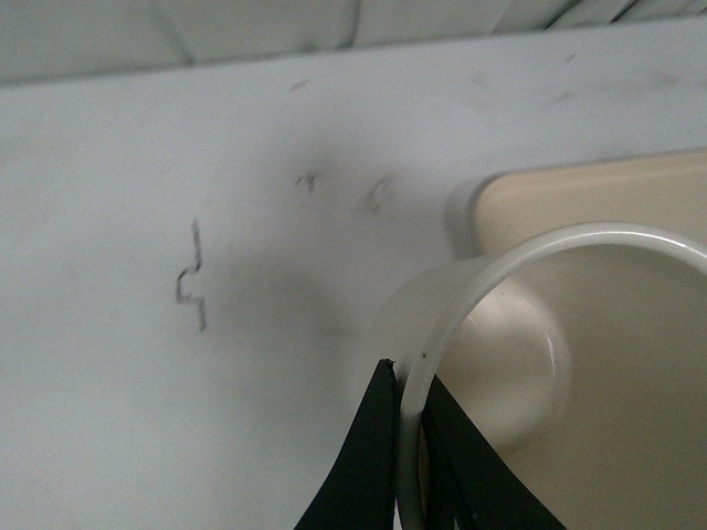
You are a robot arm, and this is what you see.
the depth at pixel 240,109? Report lengths in millimeters. No need to be exact. Digits only. -> 309
Which of these two is further from the camera: pixel 39,301, pixel 525,33? -> pixel 525,33
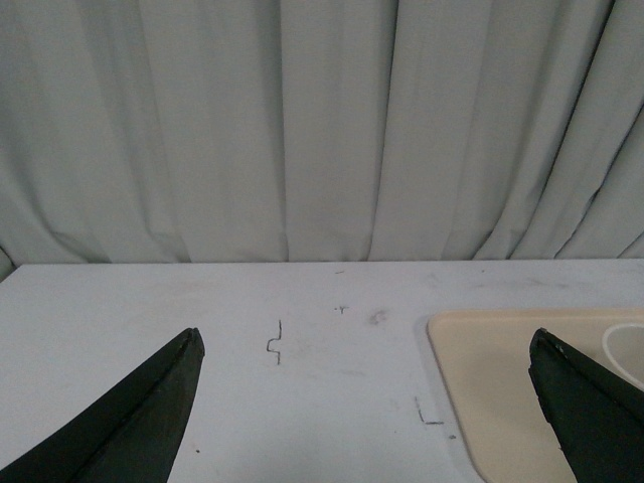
the depth at pixel 577,54? Report lengths in millimeters. No need to be exact. Digits only. -> 428
Which of these two is further from the camera: pixel 184,229, pixel 442,39? -> pixel 184,229
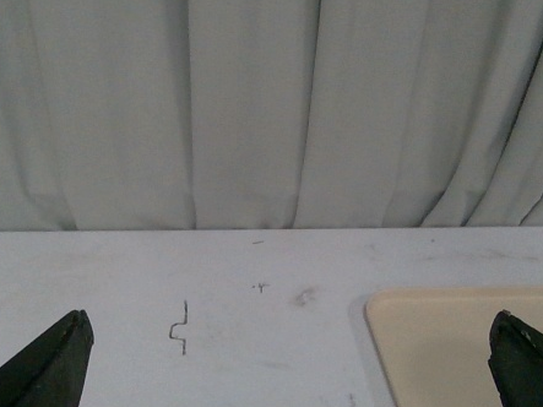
the depth at pixel 500,112? Report lengths in millimeters. No need to be exact. Digits only. -> 522
Which of these two is further from the camera: pixel 379,185, pixel 287,55? -> pixel 379,185
